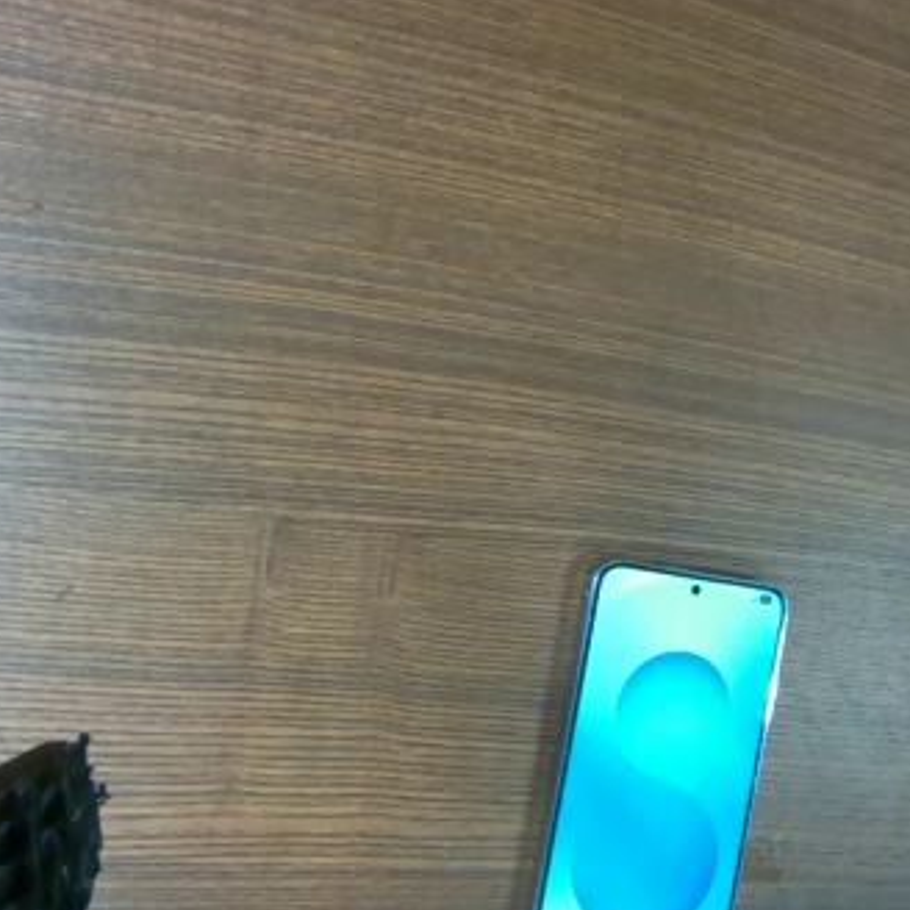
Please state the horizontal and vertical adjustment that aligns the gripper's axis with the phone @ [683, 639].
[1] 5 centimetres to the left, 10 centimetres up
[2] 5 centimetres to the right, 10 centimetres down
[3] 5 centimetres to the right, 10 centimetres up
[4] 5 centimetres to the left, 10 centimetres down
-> 2
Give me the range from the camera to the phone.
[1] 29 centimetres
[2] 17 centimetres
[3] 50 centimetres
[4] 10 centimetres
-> 1
